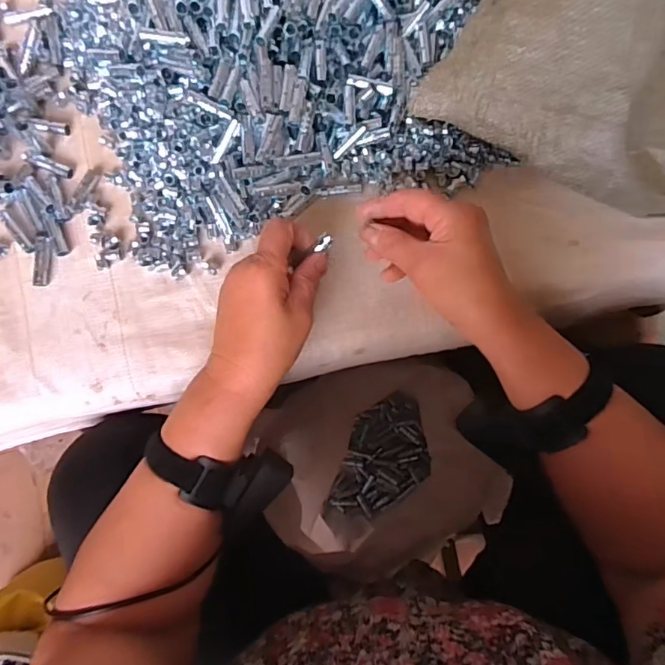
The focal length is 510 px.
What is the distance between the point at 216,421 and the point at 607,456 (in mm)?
288

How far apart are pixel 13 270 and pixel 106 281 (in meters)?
0.08

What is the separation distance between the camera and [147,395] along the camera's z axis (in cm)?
44.6

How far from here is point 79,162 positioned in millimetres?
471

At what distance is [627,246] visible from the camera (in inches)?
17.69

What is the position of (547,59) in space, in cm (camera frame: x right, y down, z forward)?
(16.9, -21.4, 39.8)

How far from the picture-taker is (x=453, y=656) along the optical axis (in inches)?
13.81

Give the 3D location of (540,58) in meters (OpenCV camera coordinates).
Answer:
(0.163, -0.215, 0.399)

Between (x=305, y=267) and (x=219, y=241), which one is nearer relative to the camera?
(x=305, y=267)

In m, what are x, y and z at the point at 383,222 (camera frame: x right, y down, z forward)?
(0.040, -0.085, 0.394)

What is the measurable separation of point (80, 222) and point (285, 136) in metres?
0.20

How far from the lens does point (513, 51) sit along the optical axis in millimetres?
401

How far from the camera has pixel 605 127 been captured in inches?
15.66

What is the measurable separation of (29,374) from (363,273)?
0.992ft

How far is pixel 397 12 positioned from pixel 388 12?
0.01 metres

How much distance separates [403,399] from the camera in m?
0.90

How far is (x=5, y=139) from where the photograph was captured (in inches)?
18.46

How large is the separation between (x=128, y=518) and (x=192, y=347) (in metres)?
0.14

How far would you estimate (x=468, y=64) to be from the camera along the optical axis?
0.42 metres

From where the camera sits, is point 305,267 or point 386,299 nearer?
point 305,267

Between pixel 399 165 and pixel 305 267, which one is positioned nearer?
pixel 305 267
